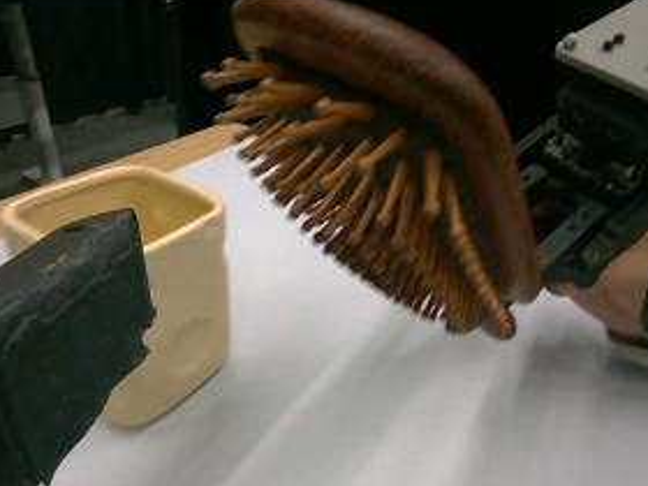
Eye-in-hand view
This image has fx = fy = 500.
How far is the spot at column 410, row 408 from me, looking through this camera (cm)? Along the camera's viewing axis, the spot at column 410, row 408 is 29.5 cm out.
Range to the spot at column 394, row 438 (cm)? The distance from the camera to the spot at column 394, row 438 is 27.7 cm.
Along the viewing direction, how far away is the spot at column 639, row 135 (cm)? The camera sees the spot at column 639, row 135 at a depth of 20.6 cm.
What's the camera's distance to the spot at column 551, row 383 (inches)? From where the picture was taken, the spot at column 551, row 383 is about 12.6 in away.
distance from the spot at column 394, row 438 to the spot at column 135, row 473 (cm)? The segment joining the spot at column 394, row 438 and the spot at column 135, row 473 has a length of 13.4 cm.
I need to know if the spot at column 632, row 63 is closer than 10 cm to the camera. No.
